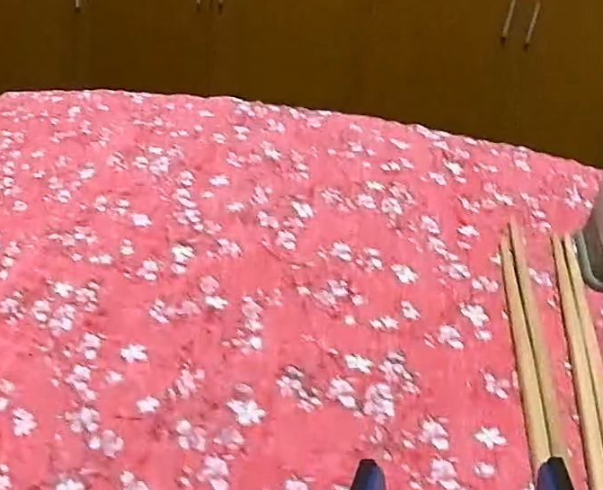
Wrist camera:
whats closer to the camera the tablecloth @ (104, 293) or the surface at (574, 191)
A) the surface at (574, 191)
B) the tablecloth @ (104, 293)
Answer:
B)
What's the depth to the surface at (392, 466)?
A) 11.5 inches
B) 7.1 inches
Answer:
B)
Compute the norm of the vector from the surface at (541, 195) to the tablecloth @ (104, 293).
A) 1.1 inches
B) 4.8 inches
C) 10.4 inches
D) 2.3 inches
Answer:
C)
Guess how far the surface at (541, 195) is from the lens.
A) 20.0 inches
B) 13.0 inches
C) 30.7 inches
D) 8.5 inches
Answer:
B)
